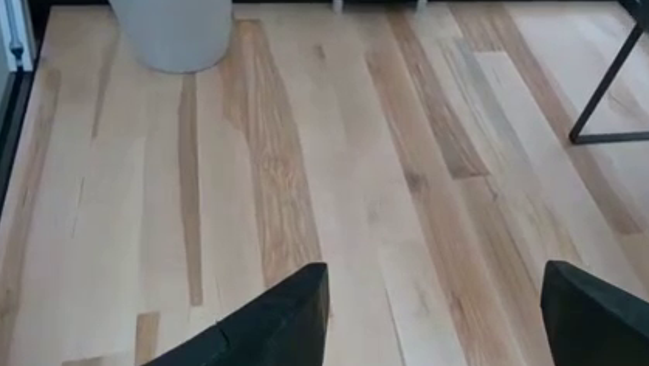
The depth at the surface at (417, 169) is 45.9 cm.
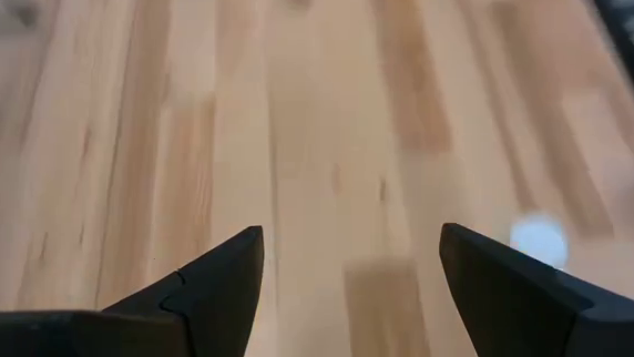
The depth at the surface at (89, 126) is 28.8 cm.
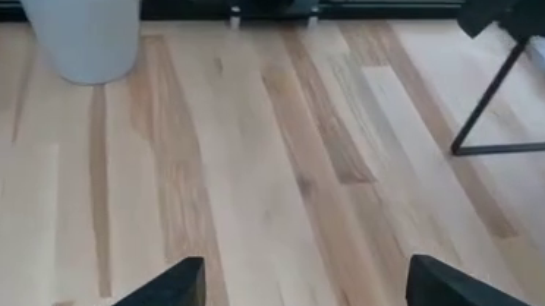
The depth at the surface at (25, 133) is 45.7 cm.
